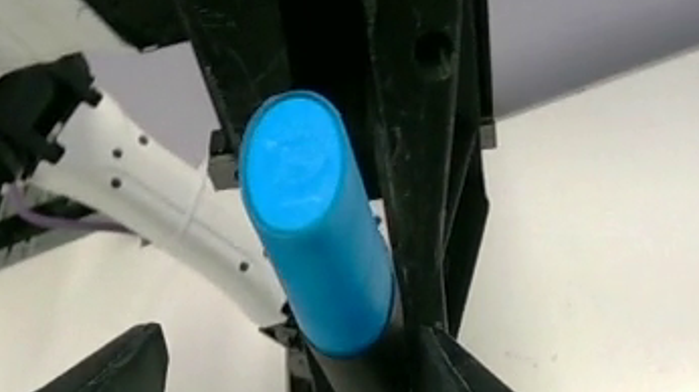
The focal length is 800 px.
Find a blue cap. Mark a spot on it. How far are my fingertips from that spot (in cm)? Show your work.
Where the fingertips would meet: pixel (285, 343), depth ≈ 14.9 cm
Blue cap: pixel (302, 180), depth ≈ 10.1 cm
Forward = object depth − fingertip depth = 10.1 − 14.9 = -4.8 cm
Right of the fingertips ≈ 0.4 cm
Down from the fingertips ≈ -2.7 cm
Total distance = √(forward² + right² + down²) = √((-4.8)² + 0.4² + (-2.7)²) = 5.5 cm
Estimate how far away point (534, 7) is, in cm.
74.1
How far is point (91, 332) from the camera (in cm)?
87.4
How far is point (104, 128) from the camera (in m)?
0.496
